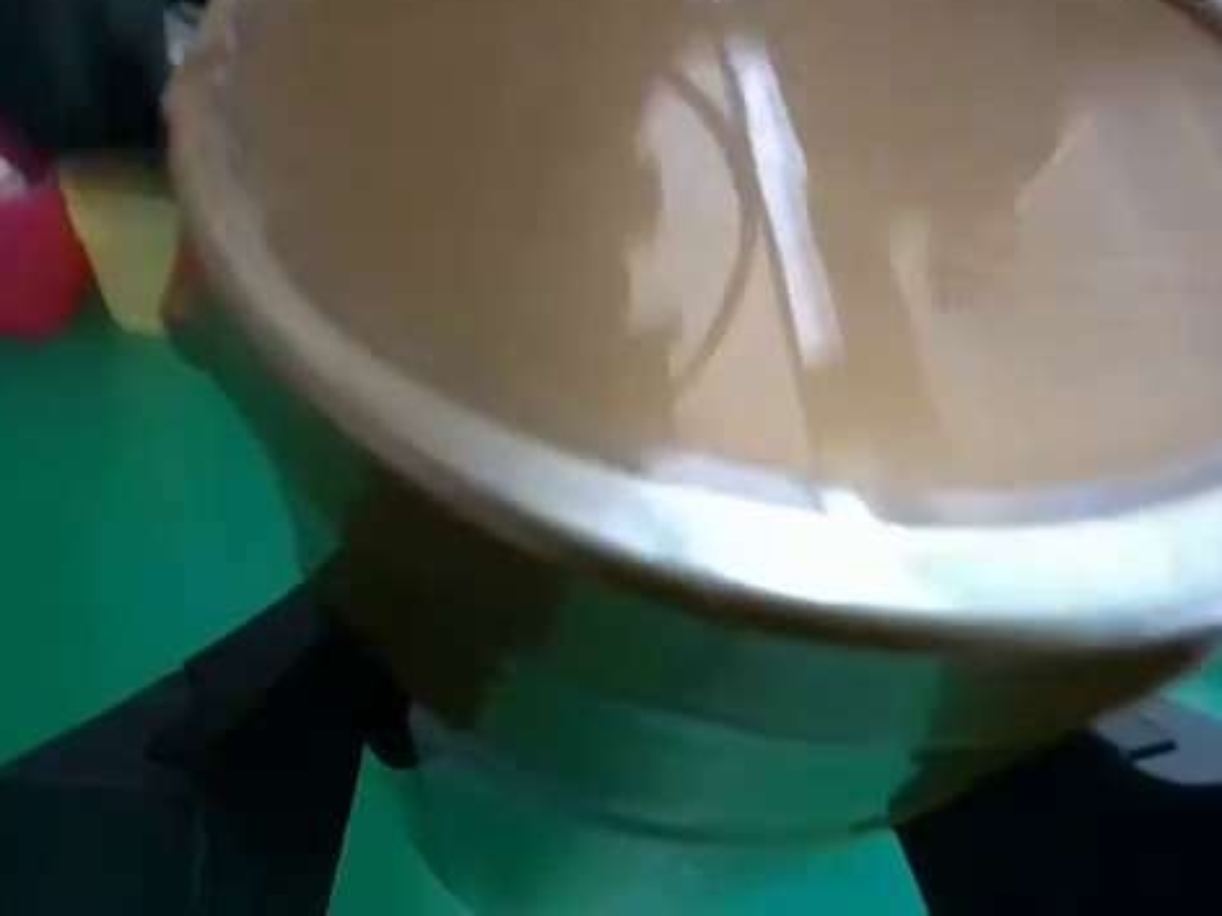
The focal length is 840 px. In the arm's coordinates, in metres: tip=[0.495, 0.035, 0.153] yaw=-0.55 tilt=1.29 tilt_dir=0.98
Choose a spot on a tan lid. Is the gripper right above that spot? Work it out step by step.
Tan lid: pixel (875, 242)
Where the gripper would land: (611, 596)
Offset right in the picture ≈ 0.015 m
Offset up in the picture ≈ -0.003 m
Picture right, in the arm's axes = (cos(yaw), sin(yaw)) = (cos(-0.55), sin(-0.55)) = (0.853, -0.523)
Picture up, in the arm's axes = (-sin(yaw), cos(yaw)) = (0.523, 0.853)
Move = offset right × picture right + offset up × picture up = 0.015 × (0.853, -0.523) + (-0.003) × (0.523, 0.853) = (0.011, -0.010) m
New position = tip + move = (0.495, 0.035) + (0.011, -0.010) = (0.506, 0.025) m
Length of the move = √(0.011² + (-0.010)²) = 0.015 m
Lined up (within 0.02 m)? 0.015 < 0.02, so yes
